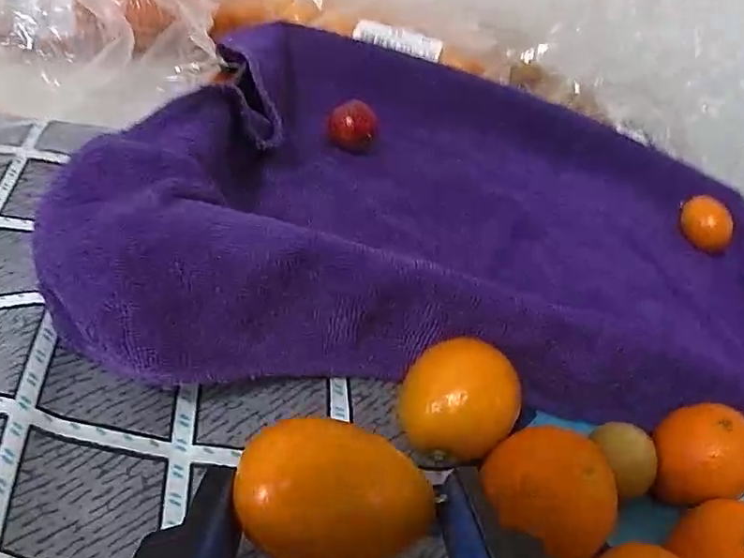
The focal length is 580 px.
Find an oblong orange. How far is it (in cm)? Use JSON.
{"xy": [333, 491], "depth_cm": 10.2}
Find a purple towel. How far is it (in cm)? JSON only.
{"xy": [445, 248], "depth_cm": 22.2}
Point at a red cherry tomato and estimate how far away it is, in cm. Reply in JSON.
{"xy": [353, 126], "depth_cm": 24.9}
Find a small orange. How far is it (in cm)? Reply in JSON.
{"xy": [707, 224], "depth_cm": 29.5}
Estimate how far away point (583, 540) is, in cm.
12.5
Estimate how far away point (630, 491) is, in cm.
15.0
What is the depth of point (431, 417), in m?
0.144
